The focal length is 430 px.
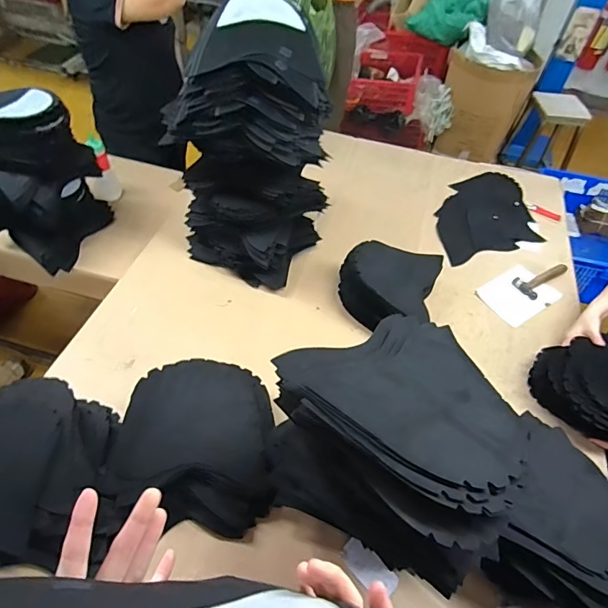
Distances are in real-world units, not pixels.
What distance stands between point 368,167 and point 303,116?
2.217ft

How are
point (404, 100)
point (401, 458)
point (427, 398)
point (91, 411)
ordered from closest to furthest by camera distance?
point (401, 458) < point (427, 398) < point (91, 411) < point (404, 100)

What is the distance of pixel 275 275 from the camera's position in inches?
42.07

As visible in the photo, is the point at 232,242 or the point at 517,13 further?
the point at 517,13

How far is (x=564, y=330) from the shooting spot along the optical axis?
3.443ft

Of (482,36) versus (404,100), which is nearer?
(482,36)

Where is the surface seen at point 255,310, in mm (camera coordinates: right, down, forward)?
(-121, 19, 1071)

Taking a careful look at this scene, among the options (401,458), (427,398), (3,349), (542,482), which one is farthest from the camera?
(3,349)

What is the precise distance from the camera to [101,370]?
91.3 centimetres

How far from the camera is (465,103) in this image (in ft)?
8.071

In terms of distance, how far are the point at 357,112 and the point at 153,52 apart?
1318 millimetres

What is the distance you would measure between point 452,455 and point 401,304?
539 millimetres

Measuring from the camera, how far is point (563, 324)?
3.509 feet

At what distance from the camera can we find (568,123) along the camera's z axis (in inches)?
92.52

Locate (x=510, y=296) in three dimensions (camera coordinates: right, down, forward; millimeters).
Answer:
(549, -18, 1134)

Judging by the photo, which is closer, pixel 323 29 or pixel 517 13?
pixel 323 29

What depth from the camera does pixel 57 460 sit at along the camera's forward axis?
698mm

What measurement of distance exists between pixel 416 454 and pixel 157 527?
0.269m

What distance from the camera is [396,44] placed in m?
2.484

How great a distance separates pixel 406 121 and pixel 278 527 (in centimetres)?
224.9

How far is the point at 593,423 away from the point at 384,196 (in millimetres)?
881

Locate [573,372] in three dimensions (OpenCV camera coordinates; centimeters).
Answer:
(55.0, 14.1, 85.4)

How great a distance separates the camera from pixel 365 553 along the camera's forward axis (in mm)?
697
